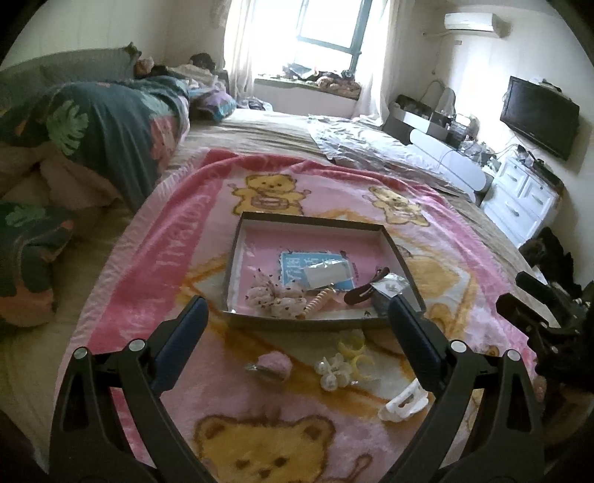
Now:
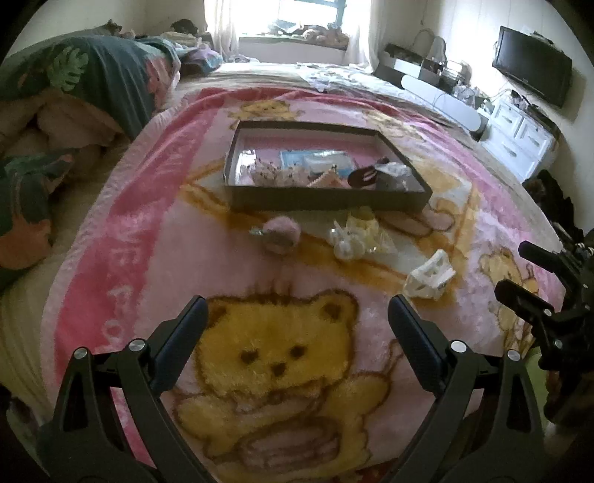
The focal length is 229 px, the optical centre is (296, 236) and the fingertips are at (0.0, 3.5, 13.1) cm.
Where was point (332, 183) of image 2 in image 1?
[328, 302]
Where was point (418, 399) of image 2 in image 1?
out of view
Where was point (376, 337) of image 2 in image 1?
[346, 454]
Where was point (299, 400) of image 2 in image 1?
out of view
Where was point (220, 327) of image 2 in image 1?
[219, 440]
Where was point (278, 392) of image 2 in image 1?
out of view
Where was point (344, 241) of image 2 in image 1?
[330, 376]
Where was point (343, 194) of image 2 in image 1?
[337, 322]
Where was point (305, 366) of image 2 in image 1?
[286, 472]
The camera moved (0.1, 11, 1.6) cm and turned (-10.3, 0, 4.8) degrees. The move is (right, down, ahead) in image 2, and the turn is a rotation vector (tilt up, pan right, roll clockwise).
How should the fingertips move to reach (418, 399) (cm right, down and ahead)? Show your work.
In image 1: out of view, so can't triangulate
Depth by eye ~ 14.6 cm
Right of the camera ~ 11.1 cm
Down from the camera ~ 14.8 cm
From the fingertips = (right, down, depth) - fingertips = (11.1, 14.8, 14.6) - (0.0, 3.5, 13.1) = (11.1, 11.3, 1.5) cm
Would the fingertips close on that exact spot? no
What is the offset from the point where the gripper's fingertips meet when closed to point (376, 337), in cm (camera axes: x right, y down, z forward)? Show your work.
In image 1: (346, 454)
Lens distortion: too large to triangulate
Depth by eye ~ 18.3 cm
Right of the camera ~ 7.2 cm
Down from the camera ~ 9.1 cm
From the fingertips = (right, down, depth) - fingertips = (7.2, 9.1, 18.3) - (0.0, 3.5, 13.1) = (7.2, 5.6, 5.2) cm
Would the fingertips close on that exact spot? no
